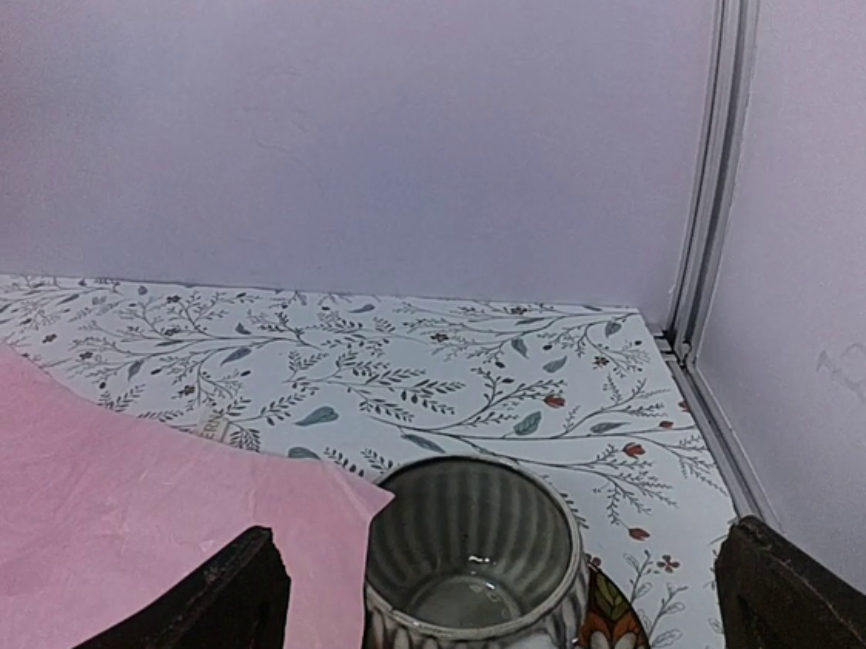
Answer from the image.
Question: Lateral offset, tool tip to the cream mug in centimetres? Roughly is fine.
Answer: 1 centimetre left

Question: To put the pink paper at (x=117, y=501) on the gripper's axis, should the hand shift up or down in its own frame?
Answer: down

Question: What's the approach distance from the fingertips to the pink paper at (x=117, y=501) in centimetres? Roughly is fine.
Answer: 9 centimetres

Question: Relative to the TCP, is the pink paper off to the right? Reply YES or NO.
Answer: NO

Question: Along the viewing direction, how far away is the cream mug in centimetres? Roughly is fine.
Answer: 23 centimetres

